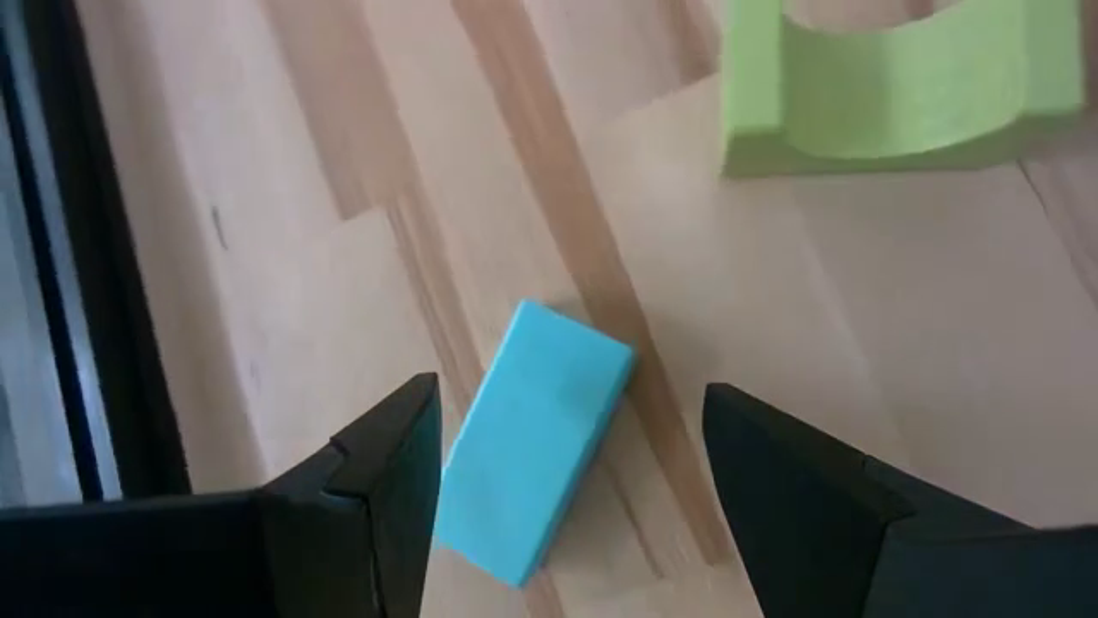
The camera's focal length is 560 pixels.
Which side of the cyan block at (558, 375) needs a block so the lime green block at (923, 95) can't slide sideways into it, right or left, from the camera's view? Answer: Right.
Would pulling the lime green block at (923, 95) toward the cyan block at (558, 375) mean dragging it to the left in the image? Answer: Yes.
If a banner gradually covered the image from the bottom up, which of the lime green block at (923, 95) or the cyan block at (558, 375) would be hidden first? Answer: The cyan block.
